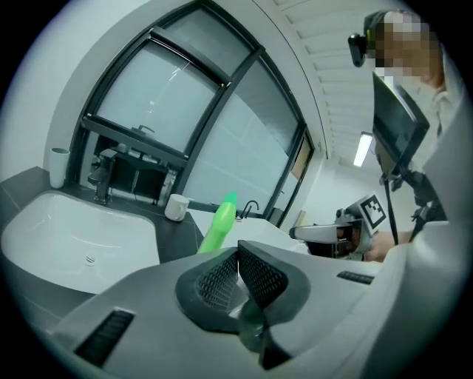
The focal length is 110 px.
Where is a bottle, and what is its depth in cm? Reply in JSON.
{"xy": [218, 230], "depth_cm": 19.5}
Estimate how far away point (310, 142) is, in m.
2.24
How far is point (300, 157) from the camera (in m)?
2.15
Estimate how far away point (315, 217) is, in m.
2.65
